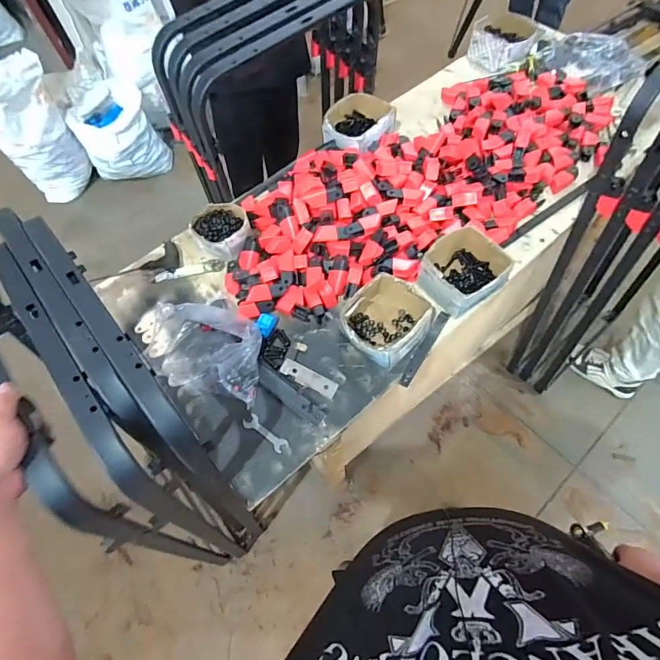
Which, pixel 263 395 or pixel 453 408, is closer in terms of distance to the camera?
pixel 263 395

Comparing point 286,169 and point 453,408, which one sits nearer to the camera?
point 286,169

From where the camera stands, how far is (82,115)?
2.077m

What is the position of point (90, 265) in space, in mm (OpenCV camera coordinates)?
(-1295, -351, 2190)

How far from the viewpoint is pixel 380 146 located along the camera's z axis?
102.7 cm

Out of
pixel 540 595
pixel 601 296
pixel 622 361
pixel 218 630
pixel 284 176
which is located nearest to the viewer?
pixel 540 595

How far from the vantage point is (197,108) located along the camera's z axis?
80.6 centimetres

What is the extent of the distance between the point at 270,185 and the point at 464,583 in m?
0.921

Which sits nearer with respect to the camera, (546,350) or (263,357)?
(263,357)

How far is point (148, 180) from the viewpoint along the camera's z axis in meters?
2.258

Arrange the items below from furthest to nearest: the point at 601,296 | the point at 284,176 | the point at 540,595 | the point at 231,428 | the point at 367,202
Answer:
the point at 601,296 > the point at 284,176 > the point at 367,202 > the point at 231,428 > the point at 540,595

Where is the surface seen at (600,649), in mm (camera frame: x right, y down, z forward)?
(154, 182, 230)

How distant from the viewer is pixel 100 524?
0.527 meters

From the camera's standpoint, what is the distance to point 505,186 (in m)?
0.971

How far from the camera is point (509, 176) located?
0.988 m

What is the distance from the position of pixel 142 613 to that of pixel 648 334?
1858 mm

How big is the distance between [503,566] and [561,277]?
0.991 m

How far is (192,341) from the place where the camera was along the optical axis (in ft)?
2.818

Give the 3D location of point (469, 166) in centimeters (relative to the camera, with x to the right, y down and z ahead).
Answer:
(33.1, -38.9, 96.2)

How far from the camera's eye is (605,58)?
1244 millimetres

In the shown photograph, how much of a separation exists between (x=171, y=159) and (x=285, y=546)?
203.9 cm

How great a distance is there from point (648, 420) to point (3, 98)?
9.951ft

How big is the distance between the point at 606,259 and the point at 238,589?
144.8 cm
